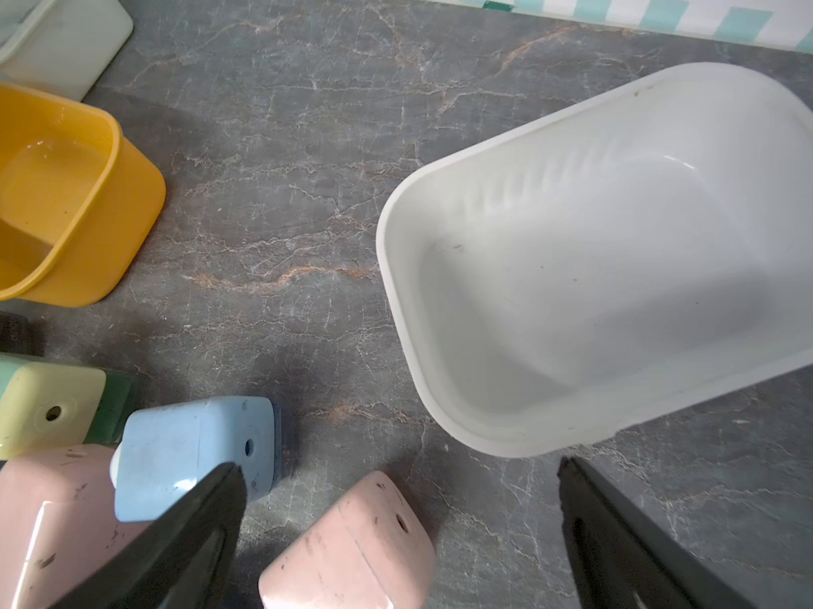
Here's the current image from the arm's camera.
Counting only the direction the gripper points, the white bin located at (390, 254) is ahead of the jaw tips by 13.4 cm.
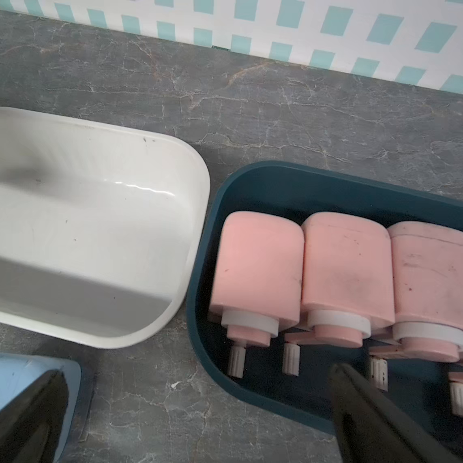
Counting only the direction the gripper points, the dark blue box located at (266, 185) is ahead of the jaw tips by 16.7 cm.
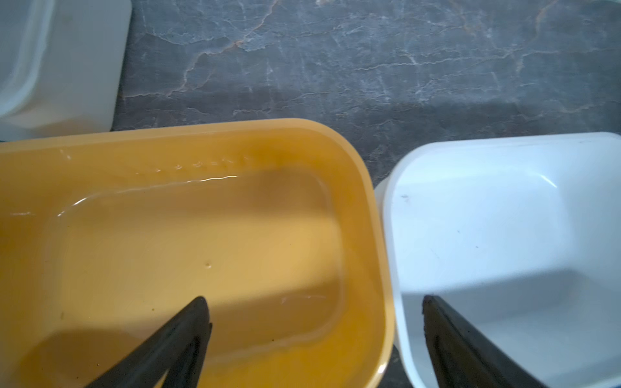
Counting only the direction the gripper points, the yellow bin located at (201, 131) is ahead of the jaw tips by 6.6 cm.
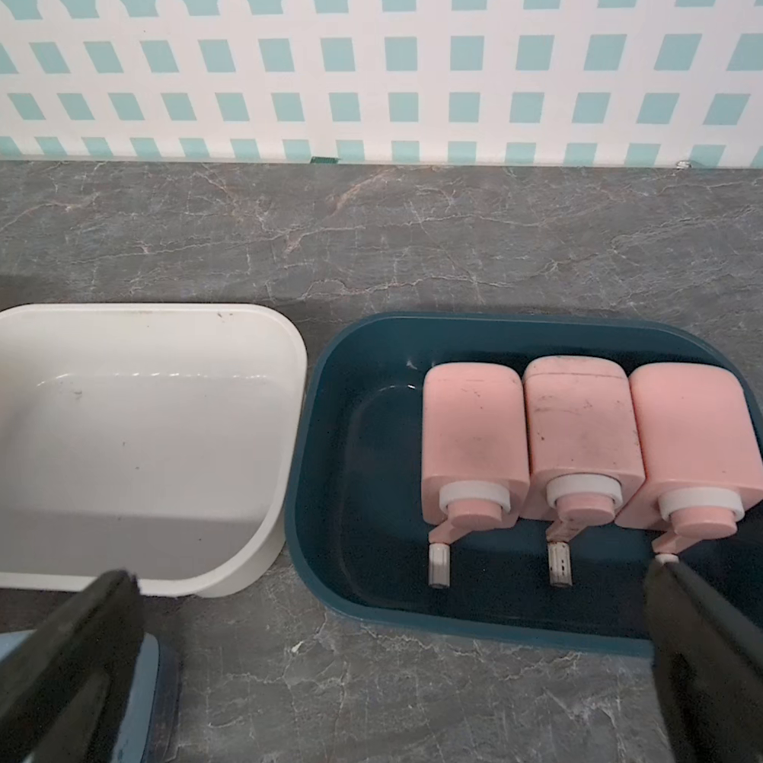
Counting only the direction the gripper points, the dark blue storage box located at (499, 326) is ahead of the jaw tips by 22.3 cm.
